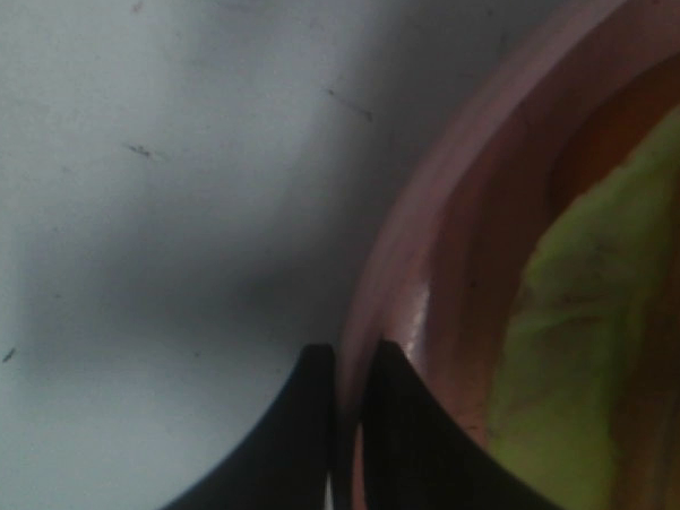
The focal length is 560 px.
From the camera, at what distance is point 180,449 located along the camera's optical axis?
0.14 metres

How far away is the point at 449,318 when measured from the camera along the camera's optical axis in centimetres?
11.7

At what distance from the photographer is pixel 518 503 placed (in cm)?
6.5

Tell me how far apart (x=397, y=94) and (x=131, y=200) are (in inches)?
2.21

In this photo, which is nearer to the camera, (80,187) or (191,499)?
(191,499)

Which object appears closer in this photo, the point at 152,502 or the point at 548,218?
the point at 548,218

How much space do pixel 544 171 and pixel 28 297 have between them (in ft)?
0.35

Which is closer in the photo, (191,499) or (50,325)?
(191,499)

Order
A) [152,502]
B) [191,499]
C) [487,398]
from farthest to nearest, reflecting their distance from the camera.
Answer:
[152,502] > [487,398] > [191,499]

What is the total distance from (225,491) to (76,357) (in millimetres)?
70

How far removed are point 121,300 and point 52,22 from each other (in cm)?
5.4

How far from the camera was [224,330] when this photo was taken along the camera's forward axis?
0.13m

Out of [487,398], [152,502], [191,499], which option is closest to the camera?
[191,499]

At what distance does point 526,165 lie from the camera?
4.22 inches

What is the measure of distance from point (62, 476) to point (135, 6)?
0.350 feet

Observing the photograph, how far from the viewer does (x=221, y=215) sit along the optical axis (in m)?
0.12

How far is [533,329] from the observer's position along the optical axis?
4.52 inches

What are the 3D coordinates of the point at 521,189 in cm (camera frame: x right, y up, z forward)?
(3.5, 1.3, 10.9)

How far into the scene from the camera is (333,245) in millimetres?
122

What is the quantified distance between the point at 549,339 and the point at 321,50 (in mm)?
73

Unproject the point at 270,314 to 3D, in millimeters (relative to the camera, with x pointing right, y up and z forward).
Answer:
(-15, -13, 127)

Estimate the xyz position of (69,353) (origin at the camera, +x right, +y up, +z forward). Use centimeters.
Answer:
(-5.8, -2.1, 12.3)

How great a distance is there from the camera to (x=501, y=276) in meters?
0.11
